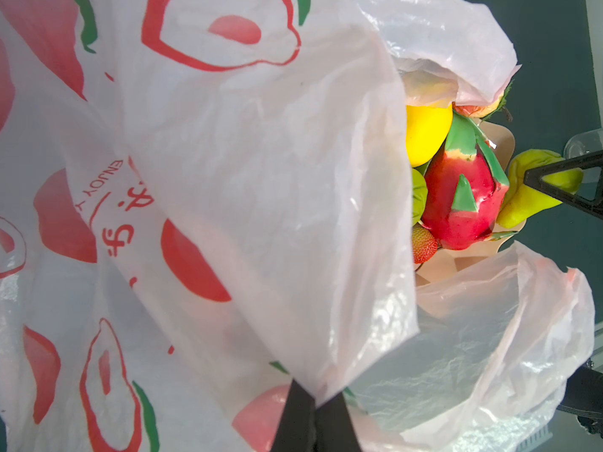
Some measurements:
The Euclidean distance from the dragon fruit seen at (x=465, y=176) to the lemon seen at (x=428, y=120) measures 0.071 meters.
The physical width of the dragon fruit seen at (x=465, y=176) comes out to 0.082 meters.
